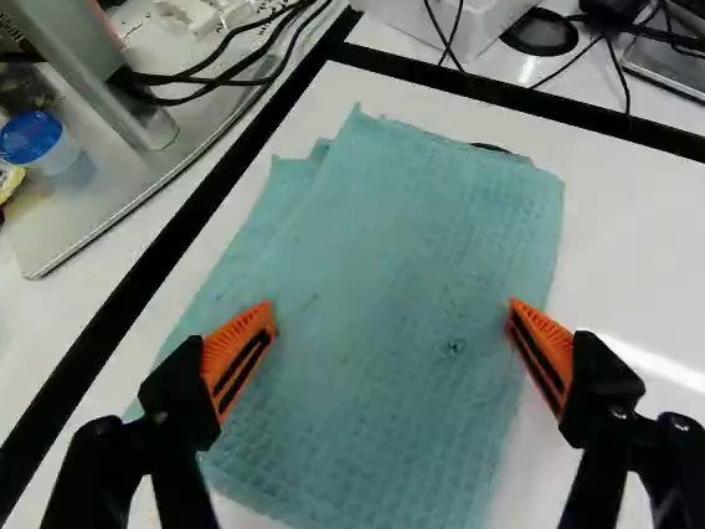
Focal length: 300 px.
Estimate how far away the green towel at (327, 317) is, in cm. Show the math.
Physical size ~ 20.1 cm
Edge pixels: (205, 283), (520, 373)
Apparent size = sqrt((520 - 205)**2 + (373 - 283)**2) = 328 px
Distance from the camera = focal length * physical size / apparent size = 300 * 20.1 / 328 = 18.4 cm
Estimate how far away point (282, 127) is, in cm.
26.0
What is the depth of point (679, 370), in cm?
18.1
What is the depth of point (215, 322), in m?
0.179
